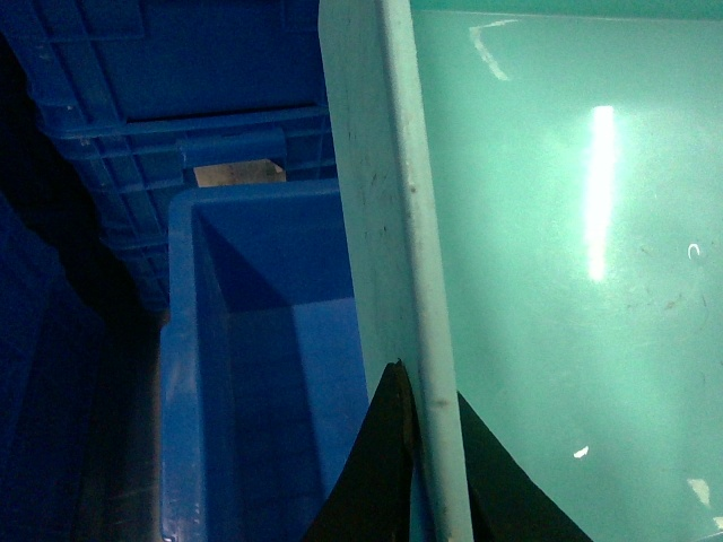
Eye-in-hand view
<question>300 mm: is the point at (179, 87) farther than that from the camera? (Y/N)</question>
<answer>Y</answer>
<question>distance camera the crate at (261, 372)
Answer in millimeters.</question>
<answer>459 mm</answer>
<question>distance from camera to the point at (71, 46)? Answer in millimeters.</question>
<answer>351 mm</answer>
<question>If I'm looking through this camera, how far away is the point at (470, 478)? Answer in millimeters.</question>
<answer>67 mm</answer>
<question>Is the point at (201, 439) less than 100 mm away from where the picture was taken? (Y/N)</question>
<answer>N</answer>
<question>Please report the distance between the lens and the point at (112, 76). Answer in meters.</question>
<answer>0.374 m</answer>
